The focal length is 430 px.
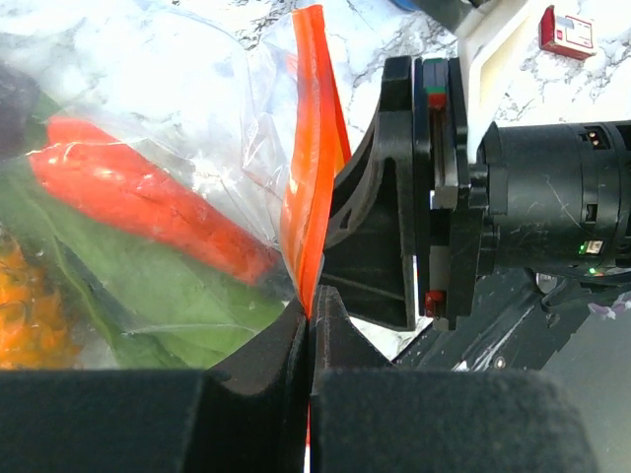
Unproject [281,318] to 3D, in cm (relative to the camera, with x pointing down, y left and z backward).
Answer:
(2.1, 0.9, -11.0)

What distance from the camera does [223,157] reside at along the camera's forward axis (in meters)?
0.279

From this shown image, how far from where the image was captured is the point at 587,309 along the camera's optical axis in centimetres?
43.9

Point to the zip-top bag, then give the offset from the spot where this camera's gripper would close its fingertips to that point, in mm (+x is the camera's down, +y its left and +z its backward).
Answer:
(180, 89), offset (-112, 84, -122)

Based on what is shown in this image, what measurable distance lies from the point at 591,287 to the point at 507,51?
411 millimetres

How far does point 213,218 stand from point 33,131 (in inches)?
4.25

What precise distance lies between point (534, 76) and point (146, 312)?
0.413 meters

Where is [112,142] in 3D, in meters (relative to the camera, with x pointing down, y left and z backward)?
(-0.049, 0.105, -0.226)

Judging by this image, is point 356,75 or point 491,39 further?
point 356,75

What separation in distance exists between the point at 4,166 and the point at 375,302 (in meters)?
0.195

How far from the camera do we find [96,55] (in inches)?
9.91

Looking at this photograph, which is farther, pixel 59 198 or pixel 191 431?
pixel 59 198

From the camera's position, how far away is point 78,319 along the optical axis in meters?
0.213

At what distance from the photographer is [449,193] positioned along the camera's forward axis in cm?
12.3

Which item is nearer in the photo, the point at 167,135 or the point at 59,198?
the point at 59,198

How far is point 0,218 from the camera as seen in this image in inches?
8.17

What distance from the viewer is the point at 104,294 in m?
0.211

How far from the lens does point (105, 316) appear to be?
214 millimetres
